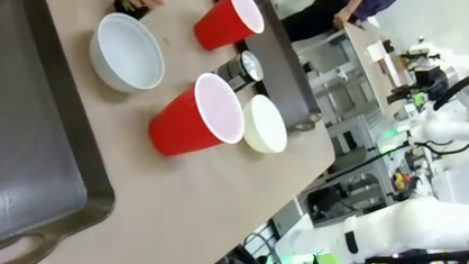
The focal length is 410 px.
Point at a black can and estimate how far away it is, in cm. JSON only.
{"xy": [242, 72], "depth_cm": 61.2}
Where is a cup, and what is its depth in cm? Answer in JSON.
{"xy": [204, 118], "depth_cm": 49.8}
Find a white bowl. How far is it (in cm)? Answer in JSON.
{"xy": [125, 53], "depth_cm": 57.0}
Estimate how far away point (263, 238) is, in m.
0.94
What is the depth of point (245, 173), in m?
0.71
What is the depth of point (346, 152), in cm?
255.4
